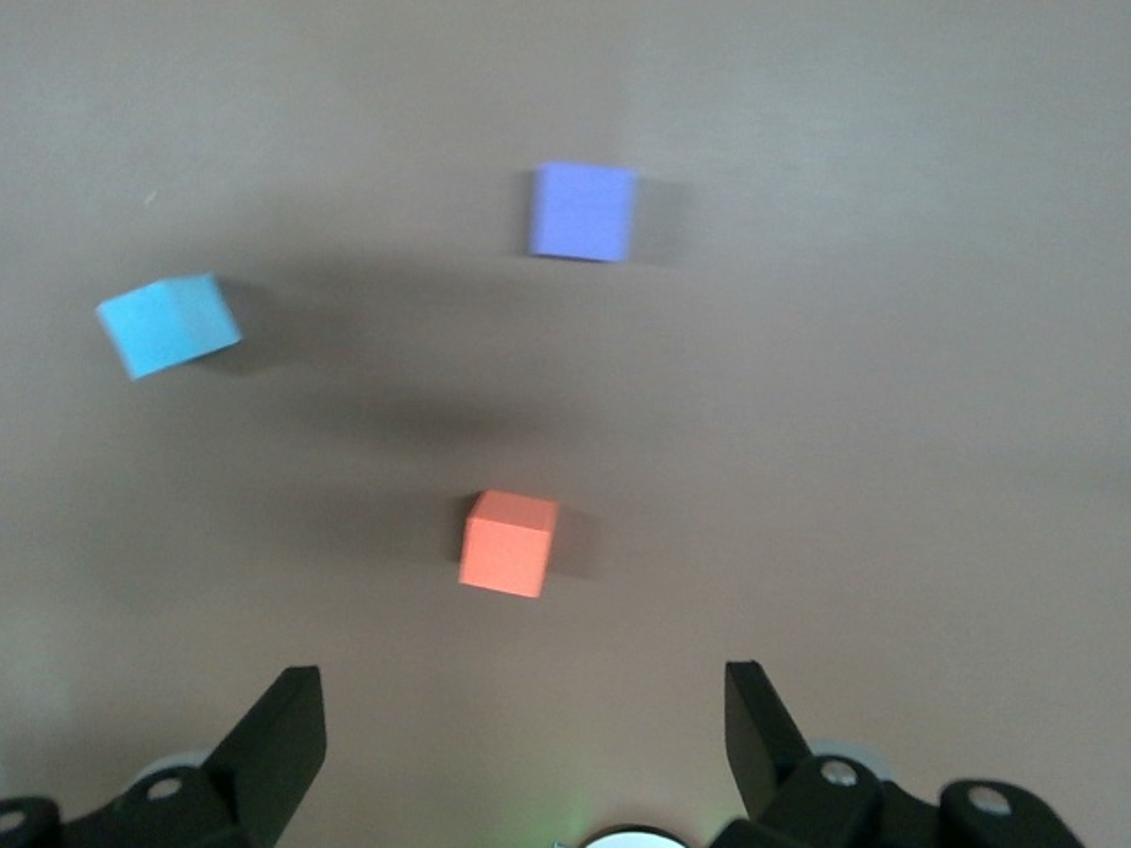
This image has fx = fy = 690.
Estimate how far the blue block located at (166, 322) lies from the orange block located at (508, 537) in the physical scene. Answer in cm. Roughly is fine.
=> ~31 centimeters
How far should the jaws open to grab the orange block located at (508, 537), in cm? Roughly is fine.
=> Maybe 7 centimeters.
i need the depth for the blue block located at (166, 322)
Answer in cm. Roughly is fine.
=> Estimated at 51 centimeters.
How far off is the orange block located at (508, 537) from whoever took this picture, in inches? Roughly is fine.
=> About 21 inches.
